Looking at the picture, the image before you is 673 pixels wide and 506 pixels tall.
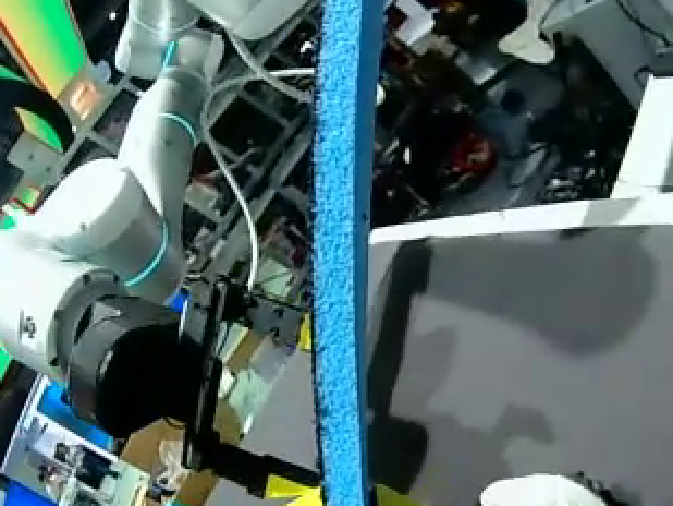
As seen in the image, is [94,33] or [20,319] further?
[94,33]

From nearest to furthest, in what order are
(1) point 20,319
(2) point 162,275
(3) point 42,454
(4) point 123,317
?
(4) point 123,317 < (1) point 20,319 < (2) point 162,275 < (3) point 42,454

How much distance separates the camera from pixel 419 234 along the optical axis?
82.4cm

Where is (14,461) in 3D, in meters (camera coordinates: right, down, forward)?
(-4.753, 2.729, 4.944)

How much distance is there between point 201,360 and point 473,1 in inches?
176.08

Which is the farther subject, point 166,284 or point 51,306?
point 166,284

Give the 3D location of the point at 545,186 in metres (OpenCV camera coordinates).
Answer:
(0.875, -0.304, 1.809)

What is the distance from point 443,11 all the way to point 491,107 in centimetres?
191.3

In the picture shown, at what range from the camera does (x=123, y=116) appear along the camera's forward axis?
2073mm

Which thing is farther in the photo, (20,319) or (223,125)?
(223,125)

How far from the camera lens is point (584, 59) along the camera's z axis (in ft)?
6.08

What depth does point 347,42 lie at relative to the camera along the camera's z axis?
0.199 feet

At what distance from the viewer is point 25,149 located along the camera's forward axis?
5.40m

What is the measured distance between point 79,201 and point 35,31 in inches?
219.34

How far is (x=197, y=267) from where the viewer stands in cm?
221.8

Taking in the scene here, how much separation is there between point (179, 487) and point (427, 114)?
2.72 metres

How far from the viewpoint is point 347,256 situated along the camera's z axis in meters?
0.06

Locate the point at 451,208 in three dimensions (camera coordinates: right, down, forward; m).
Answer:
(0.626, -0.254, 2.473)

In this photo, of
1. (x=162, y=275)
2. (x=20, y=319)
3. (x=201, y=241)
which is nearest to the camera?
(x=20, y=319)

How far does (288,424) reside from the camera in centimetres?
79.2

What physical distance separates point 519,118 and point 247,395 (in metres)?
2.83

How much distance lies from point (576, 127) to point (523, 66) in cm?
122.9

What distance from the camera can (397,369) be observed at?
60.2 centimetres
